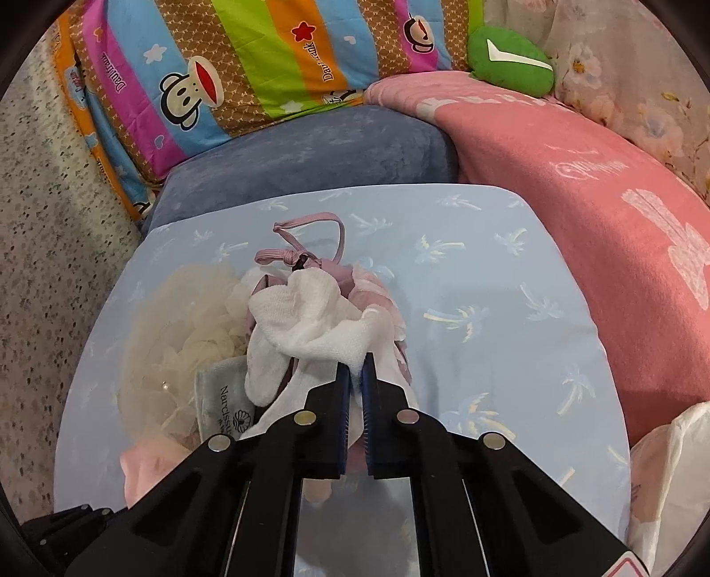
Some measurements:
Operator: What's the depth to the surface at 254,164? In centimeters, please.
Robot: Approximately 51.5 cm
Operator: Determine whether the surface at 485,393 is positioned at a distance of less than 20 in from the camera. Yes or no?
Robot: Yes
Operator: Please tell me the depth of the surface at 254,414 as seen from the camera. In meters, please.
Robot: Approximately 0.136 m
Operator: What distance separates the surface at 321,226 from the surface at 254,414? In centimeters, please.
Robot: Approximately 23.7 cm
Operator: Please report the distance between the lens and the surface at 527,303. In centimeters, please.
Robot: Approximately 22.0 cm
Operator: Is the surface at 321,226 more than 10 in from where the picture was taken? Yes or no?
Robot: Yes
